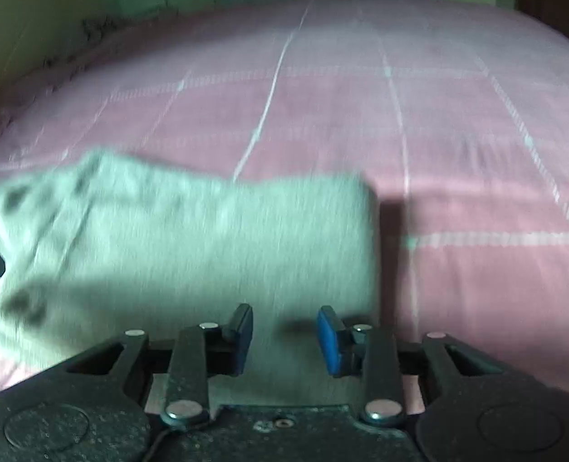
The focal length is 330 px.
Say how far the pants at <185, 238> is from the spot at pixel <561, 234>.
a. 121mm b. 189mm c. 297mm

c

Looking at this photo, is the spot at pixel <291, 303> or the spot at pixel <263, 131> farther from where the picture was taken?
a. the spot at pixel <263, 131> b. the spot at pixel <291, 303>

a

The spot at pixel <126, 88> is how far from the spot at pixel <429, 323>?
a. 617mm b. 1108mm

a

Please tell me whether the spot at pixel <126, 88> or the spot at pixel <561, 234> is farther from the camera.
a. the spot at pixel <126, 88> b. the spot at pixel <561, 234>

a

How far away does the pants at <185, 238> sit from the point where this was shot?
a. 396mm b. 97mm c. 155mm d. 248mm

d

